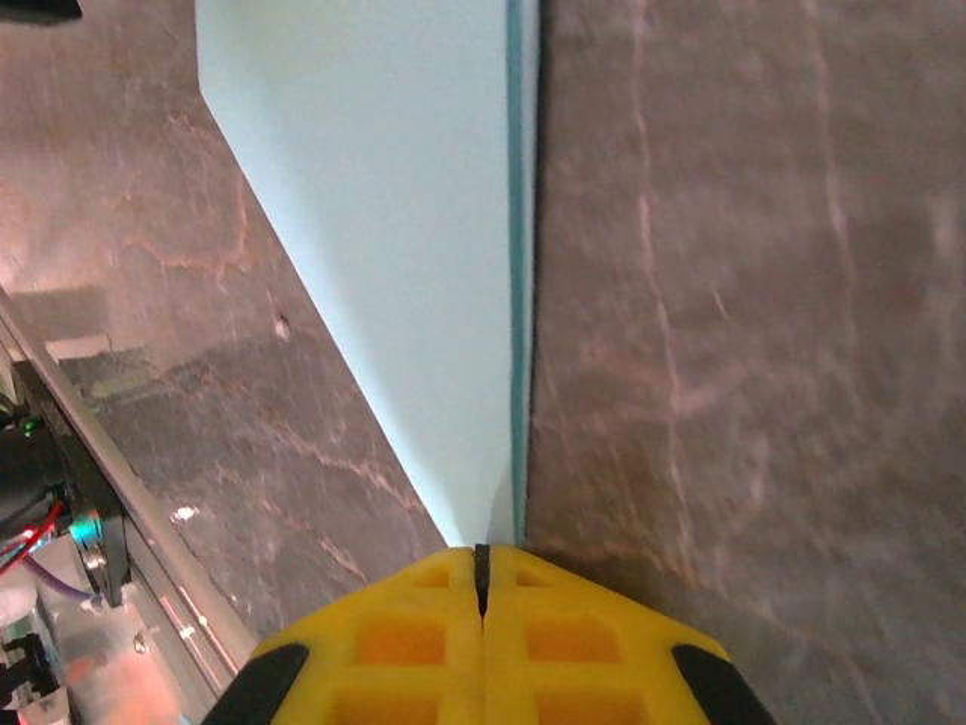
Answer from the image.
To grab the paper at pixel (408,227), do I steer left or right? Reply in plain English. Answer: With the gripper as reference, the paper at pixel (408,227) sits to the left.
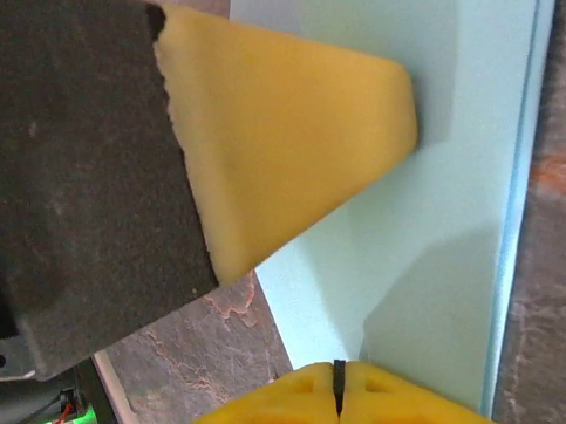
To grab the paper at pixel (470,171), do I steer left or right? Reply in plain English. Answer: With the gripper as reference, the paper at pixel (470,171) sits to the right.
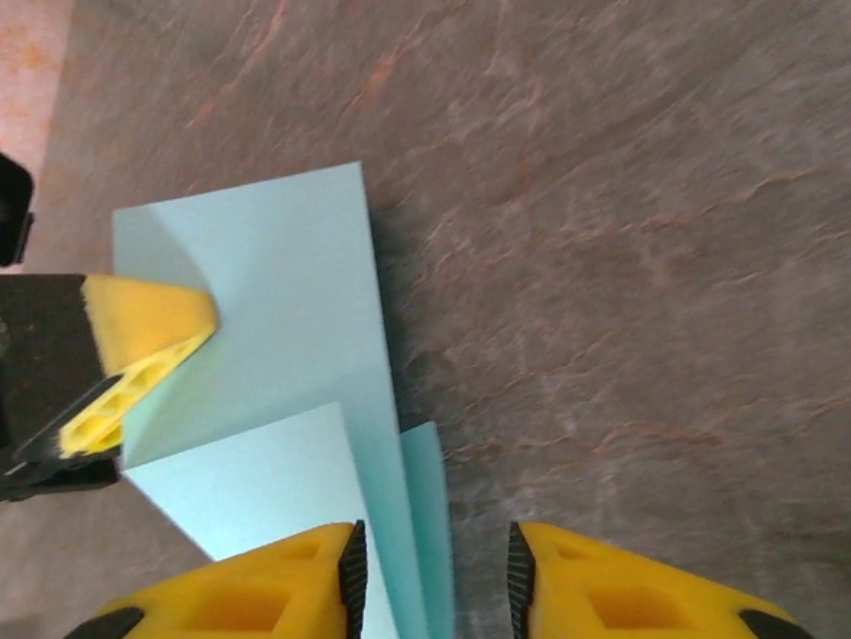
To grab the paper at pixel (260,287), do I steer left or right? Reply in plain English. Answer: With the gripper as reference, the paper at pixel (260,287) sits to the left.
